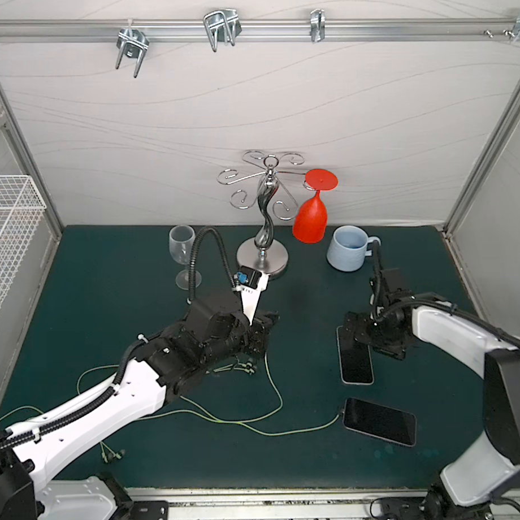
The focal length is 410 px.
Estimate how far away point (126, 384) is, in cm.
52.0
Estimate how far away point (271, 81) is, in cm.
91.7
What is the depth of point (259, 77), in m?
0.916
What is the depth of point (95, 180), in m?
1.111
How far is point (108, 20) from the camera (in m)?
0.812
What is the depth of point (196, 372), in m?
0.574
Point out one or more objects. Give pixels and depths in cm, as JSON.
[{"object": "black phone purple frame", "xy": [365, 417], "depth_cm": 106.2}, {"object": "metal hook wire loop", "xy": [220, 26], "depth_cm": 78.6}, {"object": "silver glass holder stand", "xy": [264, 183], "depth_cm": 94.7}, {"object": "red plastic goblet", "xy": [311, 216], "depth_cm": 99.1}, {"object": "metal hook", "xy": [133, 43], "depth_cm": 81.8}, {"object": "metal hook small", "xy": [317, 30], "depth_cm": 79.6}]
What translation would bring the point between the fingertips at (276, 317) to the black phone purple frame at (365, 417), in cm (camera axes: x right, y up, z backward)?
25.5, -29.4, -29.1
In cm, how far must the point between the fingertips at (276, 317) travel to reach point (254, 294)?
11.1
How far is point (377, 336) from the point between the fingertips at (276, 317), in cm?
21.5
